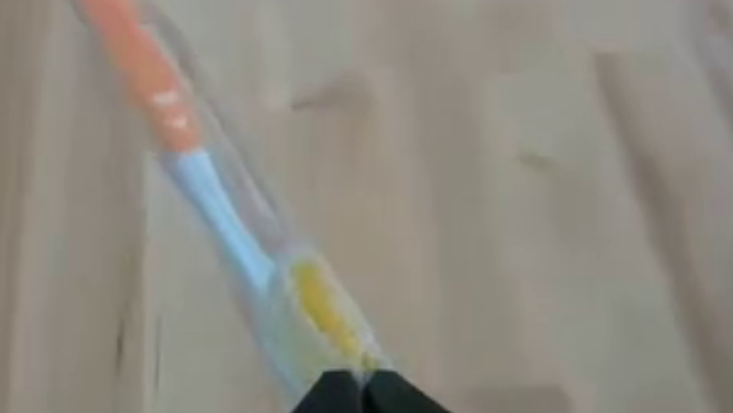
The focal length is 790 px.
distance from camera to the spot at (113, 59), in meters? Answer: I'd estimate 0.326 m.
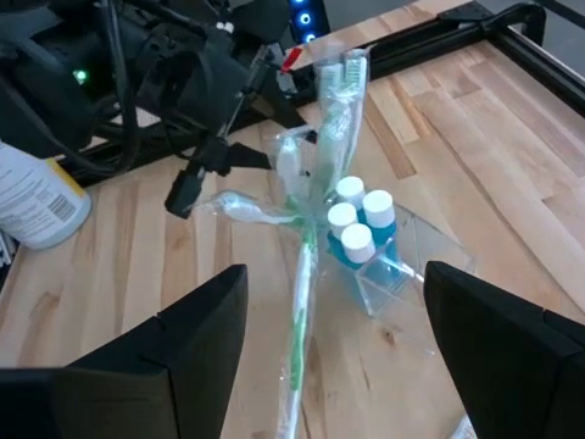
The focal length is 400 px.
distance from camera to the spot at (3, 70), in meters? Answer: I'd estimate 0.215 m.
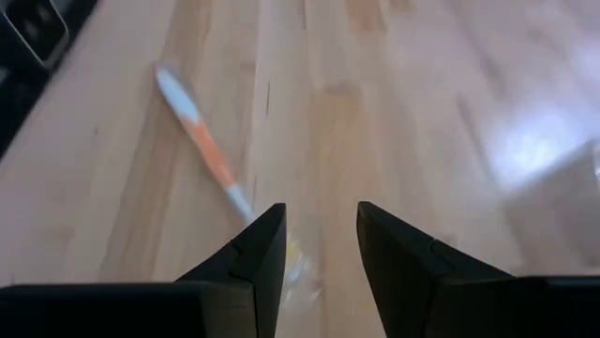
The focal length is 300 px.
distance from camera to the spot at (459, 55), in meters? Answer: I'd estimate 0.311 m.
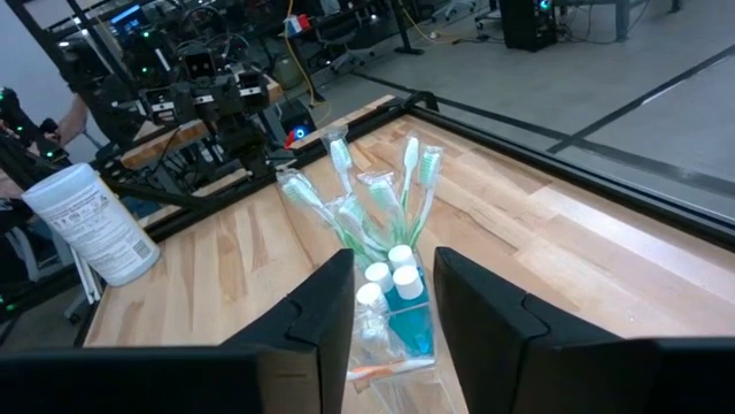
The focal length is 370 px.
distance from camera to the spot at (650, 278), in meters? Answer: I'd estimate 0.346 m.
